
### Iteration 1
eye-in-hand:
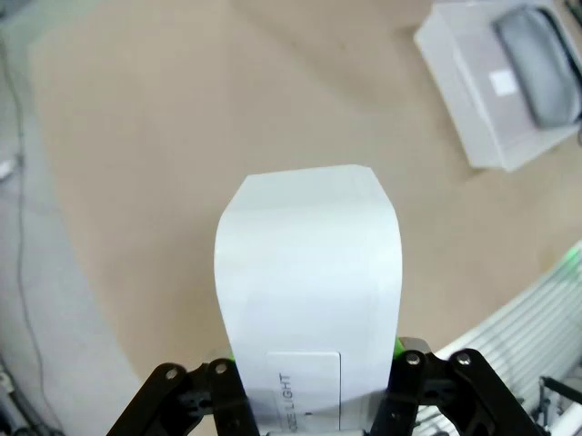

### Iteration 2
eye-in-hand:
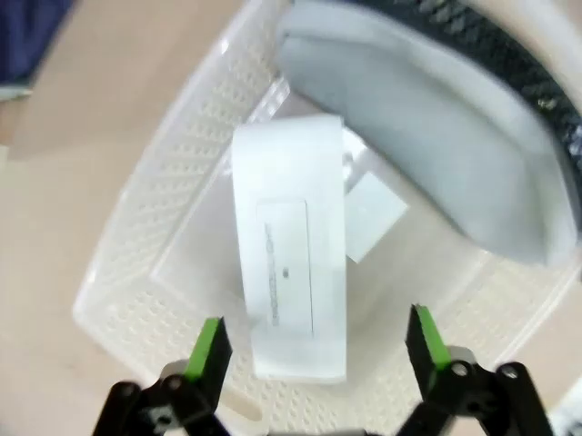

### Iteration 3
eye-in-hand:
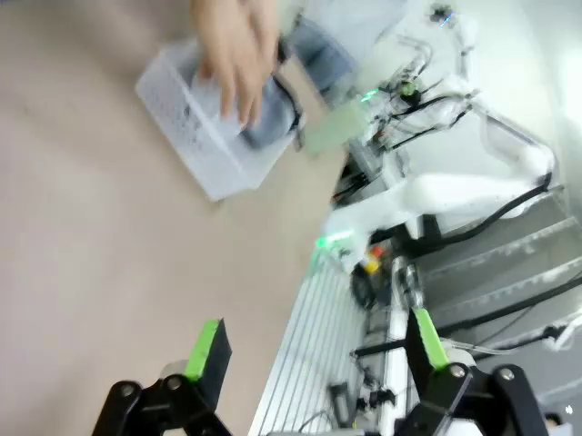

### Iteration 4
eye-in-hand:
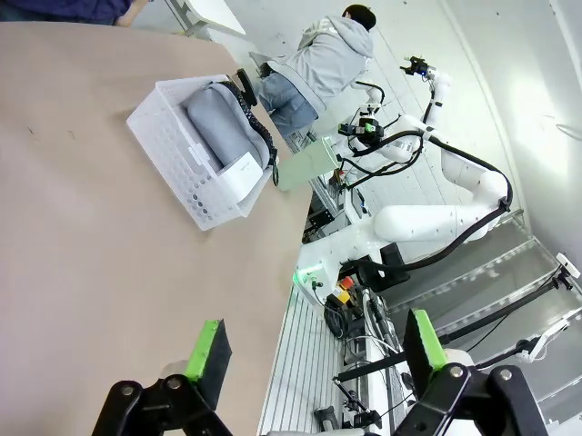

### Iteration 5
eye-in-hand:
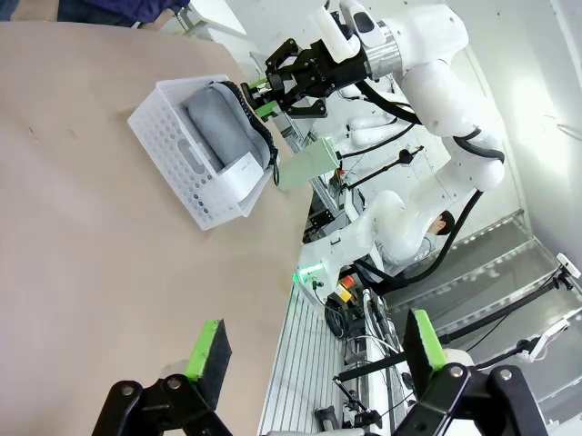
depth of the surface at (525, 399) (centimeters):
7
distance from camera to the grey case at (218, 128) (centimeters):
57
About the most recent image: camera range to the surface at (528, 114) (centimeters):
248
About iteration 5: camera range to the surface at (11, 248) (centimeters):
20
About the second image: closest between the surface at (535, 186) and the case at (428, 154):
surface at (535, 186)
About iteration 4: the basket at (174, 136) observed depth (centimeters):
39
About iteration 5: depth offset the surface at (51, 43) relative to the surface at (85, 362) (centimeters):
8
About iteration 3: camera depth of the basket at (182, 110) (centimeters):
37
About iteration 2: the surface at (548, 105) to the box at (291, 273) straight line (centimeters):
14
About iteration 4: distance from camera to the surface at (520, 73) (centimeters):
224
